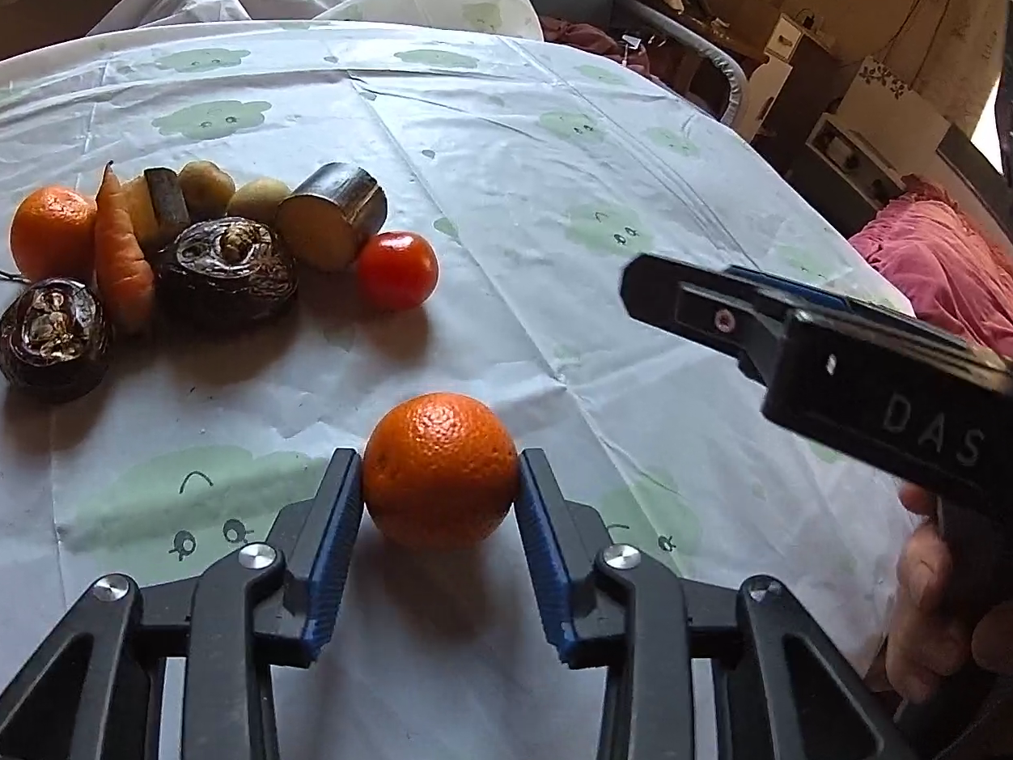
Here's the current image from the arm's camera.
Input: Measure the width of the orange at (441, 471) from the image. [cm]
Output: ~4 cm
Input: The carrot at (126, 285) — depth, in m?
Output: ~0.13 m
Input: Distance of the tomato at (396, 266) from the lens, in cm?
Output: ~17 cm
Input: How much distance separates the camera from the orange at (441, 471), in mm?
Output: ~104 mm
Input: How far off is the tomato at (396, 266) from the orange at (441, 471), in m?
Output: ~0.08 m
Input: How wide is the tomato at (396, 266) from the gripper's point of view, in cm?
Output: ~3 cm
